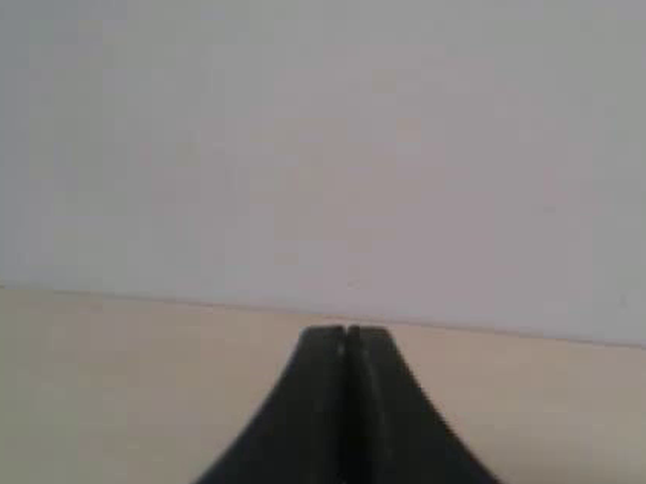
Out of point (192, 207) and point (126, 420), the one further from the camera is point (192, 207).
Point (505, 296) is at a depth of 67 centimeters.
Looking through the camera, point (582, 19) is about 57 centimeters away.
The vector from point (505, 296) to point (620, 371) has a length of 11 centimeters.
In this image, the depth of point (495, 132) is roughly 61 centimeters.
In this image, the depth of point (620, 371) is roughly 64 centimeters.
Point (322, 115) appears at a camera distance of 61 centimeters.
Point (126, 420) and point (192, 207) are 20 centimeters apart.
